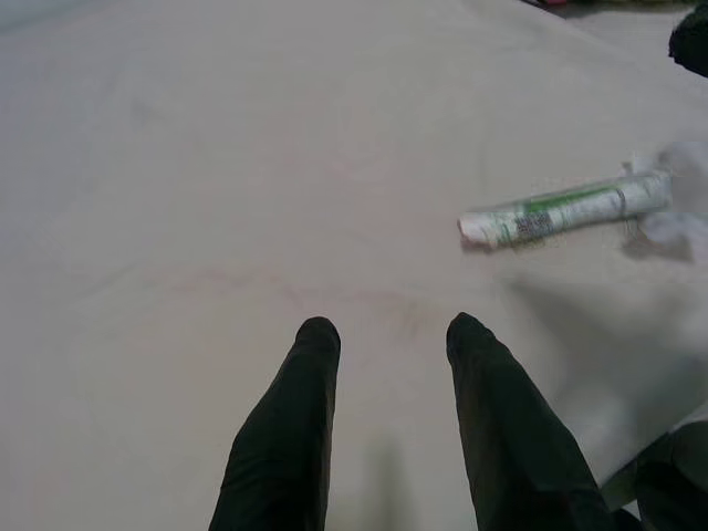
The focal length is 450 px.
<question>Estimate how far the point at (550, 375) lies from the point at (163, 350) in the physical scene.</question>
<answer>24.1 cm</answer>
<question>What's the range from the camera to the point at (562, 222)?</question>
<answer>30.0 cm</answer>
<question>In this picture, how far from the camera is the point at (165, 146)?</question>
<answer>42.6 cm</answer>
